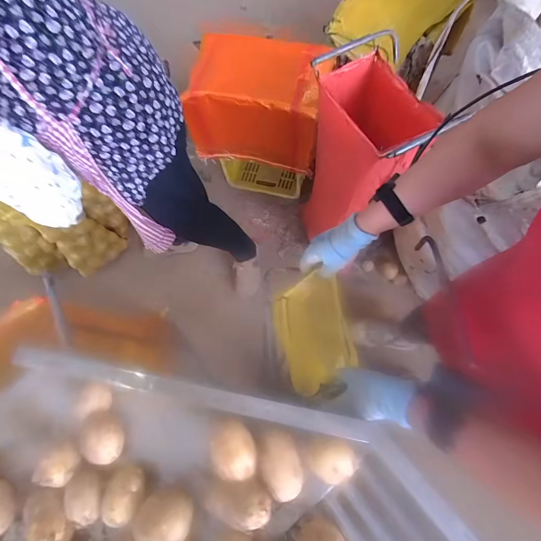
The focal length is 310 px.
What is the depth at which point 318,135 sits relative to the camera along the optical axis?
38.28 inches

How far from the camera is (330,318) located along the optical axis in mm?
541

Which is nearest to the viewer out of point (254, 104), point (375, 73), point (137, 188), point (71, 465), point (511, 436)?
point (511, 436)

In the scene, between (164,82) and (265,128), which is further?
(265,128)

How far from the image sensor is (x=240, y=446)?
15.96 inches

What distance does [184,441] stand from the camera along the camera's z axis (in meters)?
0.450

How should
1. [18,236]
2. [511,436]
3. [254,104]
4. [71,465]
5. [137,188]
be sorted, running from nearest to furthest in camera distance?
[511,436] < [71,465] < [137,188] < [254,104] < [18,236]

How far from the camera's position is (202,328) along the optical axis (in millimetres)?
1293

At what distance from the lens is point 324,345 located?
53.4 centimetres

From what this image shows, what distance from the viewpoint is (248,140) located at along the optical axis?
1124mm

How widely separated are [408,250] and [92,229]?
1263mm

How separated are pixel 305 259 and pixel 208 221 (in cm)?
49.6

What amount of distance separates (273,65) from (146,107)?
1.861 feet

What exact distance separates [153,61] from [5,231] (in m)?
0.949

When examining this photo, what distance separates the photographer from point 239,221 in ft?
4.600

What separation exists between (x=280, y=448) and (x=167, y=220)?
2.229 ft

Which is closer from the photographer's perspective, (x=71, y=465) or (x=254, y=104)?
(x=71, y=465)

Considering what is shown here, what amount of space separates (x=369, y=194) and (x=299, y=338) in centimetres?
48.0

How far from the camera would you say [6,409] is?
20.97 inches

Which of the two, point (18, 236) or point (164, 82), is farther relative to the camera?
point (18, 236)

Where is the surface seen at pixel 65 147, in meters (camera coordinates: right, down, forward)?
(-0.392, -0.234, 0.586)

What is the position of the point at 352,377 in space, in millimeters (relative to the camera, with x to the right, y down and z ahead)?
(127, 165, 475)

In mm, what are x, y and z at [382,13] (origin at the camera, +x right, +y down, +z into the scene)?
(380, -871, 1042)
